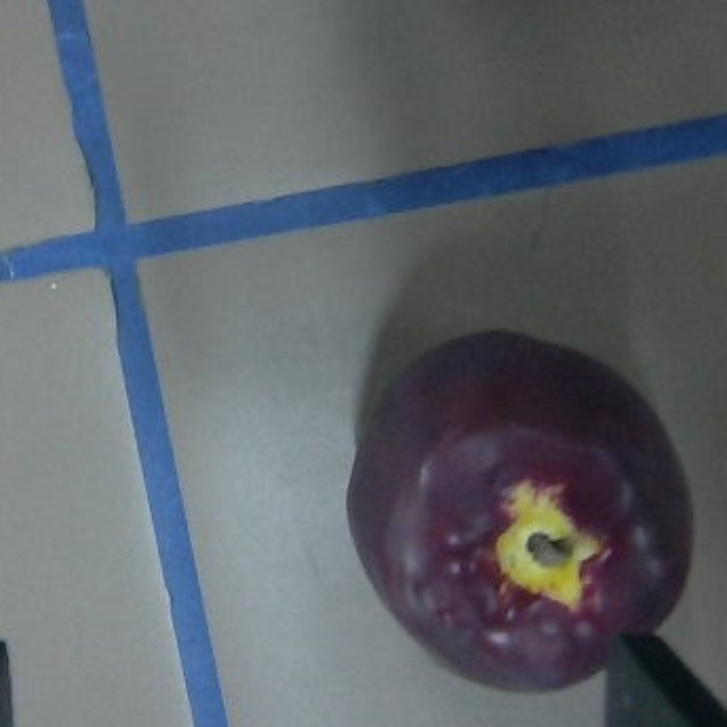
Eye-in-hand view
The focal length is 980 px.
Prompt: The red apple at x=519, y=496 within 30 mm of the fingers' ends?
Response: no

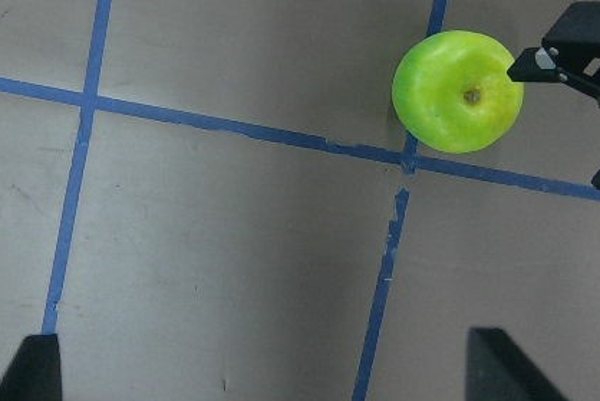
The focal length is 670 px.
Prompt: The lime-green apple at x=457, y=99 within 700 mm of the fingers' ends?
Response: yes

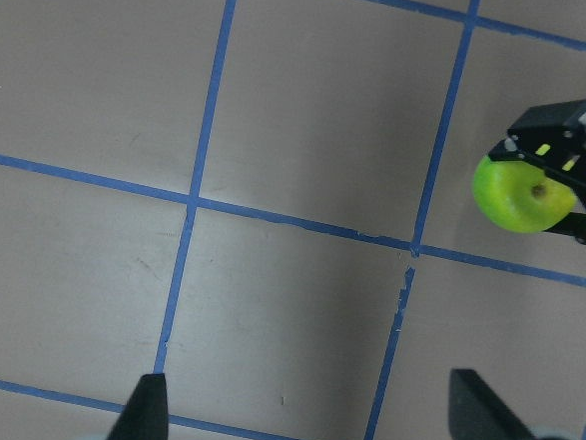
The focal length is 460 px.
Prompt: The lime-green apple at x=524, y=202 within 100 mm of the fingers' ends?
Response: no

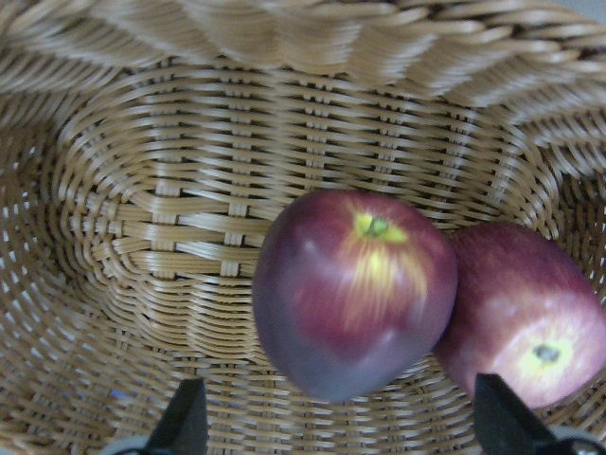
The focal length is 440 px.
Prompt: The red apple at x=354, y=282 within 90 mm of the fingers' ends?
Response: yes

